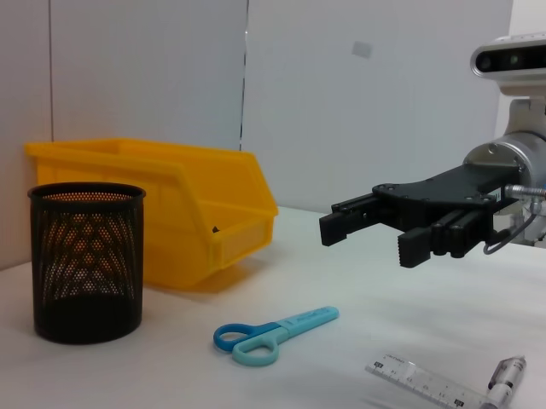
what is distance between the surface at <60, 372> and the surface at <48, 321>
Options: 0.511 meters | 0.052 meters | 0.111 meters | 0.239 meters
0.052 meters
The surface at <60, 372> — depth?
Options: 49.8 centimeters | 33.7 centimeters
33.7 centimeters
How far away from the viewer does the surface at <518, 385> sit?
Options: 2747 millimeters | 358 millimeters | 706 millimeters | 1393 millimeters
358 millimeters
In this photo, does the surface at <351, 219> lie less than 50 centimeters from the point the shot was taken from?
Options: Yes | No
Yes
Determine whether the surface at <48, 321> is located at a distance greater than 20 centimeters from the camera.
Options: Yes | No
Yes
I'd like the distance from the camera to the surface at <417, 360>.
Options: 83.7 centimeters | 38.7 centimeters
38.7 centimeters
